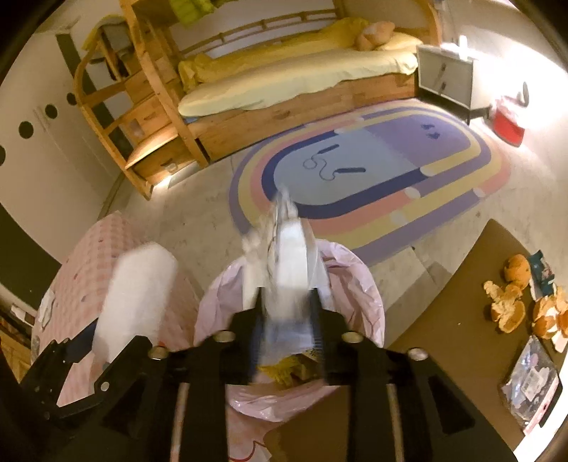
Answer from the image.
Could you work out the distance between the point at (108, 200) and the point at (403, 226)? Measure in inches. approx. 83.6 in
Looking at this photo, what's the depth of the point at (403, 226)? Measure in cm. approx. 60.6 cm
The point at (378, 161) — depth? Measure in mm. approx. 800 mm
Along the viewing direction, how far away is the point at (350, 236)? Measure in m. approx. 0.641 m
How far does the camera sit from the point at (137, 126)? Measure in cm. approx. 107.8 cm
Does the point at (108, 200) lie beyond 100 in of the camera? no
